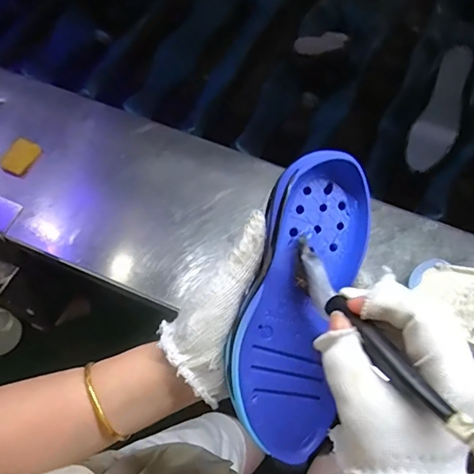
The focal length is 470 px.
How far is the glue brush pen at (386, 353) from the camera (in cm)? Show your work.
Edges: (298, 252), (472, 446)
Real size across the view ~ 15.4 cm
Size in pixels = sqrt((472 - 298)**2 + (446 - 252)**2) = 261 px
Distance from the camera = focal length * real size / size in pixels = 470 * 15.4 / 261 = 27.7 cm
